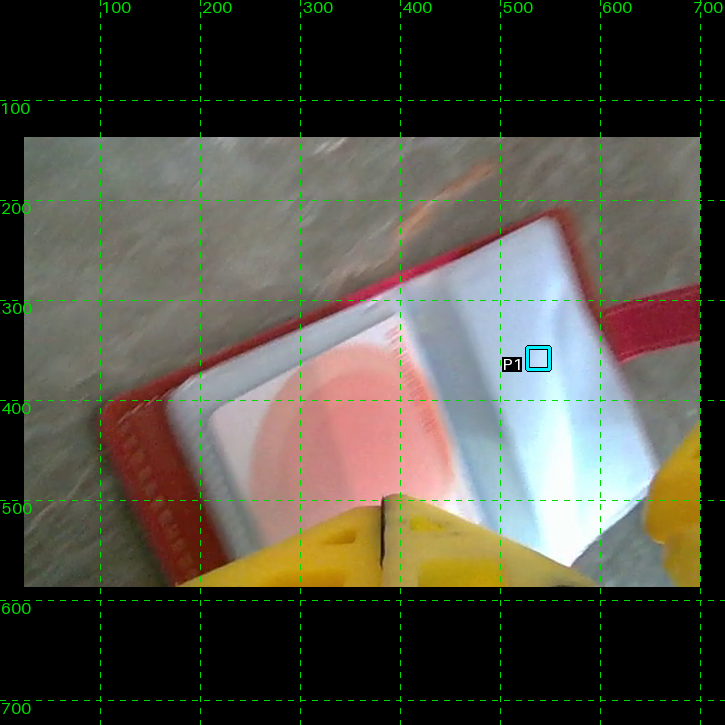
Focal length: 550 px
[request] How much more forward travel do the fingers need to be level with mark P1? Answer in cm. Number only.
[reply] 7.8
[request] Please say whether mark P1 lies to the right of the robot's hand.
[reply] Yes
